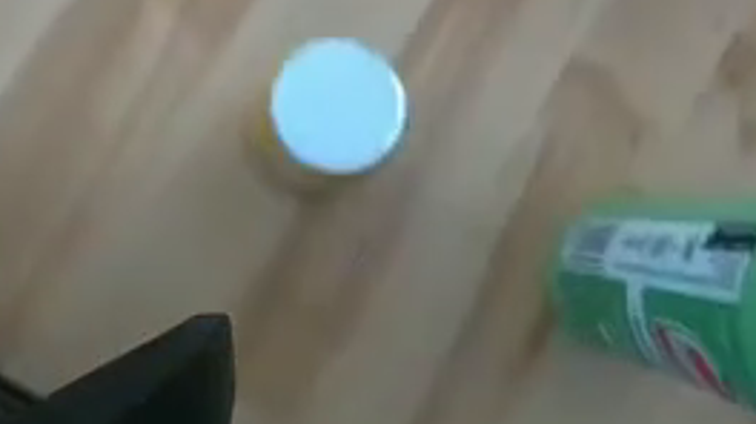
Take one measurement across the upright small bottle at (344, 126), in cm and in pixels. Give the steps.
True span ≈ 2.7 cm
Opposite edges: (269, 86), (390, 151)
Apparent span = √((390 − 269)² + (151 − 86)²) = 137 px
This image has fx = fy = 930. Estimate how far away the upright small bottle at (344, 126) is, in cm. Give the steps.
Distance from the camera = focal length × true span ÷ apparent span = 930 × 2.7 ÷ 137 = 18.3 cm
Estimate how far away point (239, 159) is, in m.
0.276
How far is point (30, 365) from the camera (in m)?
0.264
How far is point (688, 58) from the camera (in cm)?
30.6
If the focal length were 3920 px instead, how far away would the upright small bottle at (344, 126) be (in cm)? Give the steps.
Distance from the camera = focal length × true span ÷ apparent span = 3920 × 2.7 ÷ 137 = 77.3 cm
